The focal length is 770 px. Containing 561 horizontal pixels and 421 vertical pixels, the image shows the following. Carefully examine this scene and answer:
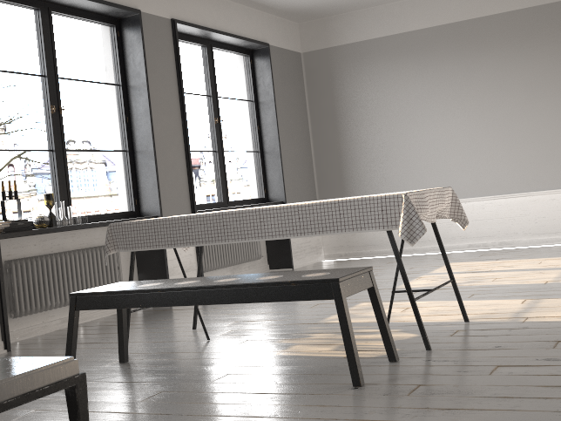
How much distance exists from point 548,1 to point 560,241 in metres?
2.61

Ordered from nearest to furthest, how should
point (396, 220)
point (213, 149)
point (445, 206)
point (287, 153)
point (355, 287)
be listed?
point (355, 287) < point (396, 220) < point (445, 206) < point (213, 149) < point (287, 153)

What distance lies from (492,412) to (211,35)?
605cm

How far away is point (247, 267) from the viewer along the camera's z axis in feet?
28.4

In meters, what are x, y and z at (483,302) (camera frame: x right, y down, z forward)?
(1.34, 0.60, 5.04)

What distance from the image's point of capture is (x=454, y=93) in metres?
8.74

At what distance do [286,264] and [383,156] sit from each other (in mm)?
1757

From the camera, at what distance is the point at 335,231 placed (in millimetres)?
3924

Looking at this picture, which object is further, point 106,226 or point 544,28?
point 544,28

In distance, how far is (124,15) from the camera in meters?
6.84

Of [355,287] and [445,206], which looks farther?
[445,206]

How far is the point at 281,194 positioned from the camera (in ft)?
29.1

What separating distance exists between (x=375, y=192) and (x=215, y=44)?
8.61 feet

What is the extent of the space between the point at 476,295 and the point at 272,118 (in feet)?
13.7

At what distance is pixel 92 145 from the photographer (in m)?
51.2

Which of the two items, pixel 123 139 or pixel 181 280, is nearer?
pixel 181 280

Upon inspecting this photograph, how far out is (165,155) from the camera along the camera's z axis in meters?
7.05

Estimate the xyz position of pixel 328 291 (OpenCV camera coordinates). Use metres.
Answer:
(0.21, 0.35, 3.33)

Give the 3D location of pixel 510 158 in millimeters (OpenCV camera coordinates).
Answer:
(2579, -584, 8489)

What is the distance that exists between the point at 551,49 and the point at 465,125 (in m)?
1.25

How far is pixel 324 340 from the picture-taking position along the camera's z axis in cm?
437

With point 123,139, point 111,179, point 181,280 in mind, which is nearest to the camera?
point 181,280

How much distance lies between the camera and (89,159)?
50870mm
